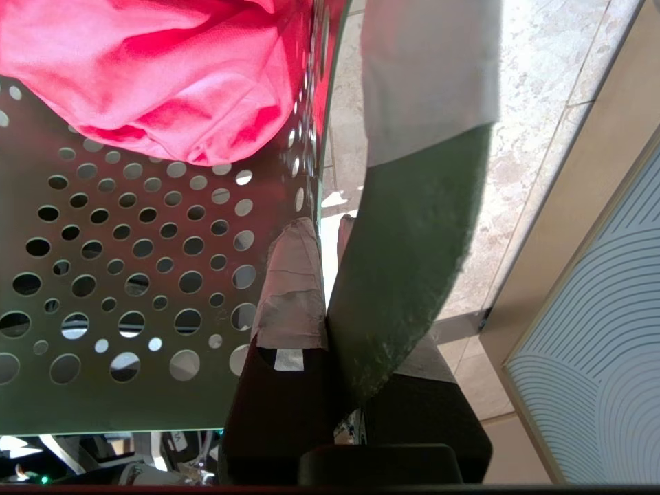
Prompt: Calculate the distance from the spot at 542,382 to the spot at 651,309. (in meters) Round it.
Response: I'd say 0.39 meters.

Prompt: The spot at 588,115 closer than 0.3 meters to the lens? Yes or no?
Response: no

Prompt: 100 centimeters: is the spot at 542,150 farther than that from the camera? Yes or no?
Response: no

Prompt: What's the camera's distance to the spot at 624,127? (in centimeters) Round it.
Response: Looks like 62 centimeters.

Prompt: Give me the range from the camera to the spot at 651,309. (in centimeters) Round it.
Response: It's about 66 centimeters away.

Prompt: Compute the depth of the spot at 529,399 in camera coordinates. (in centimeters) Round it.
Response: Close to 107 centimeters.

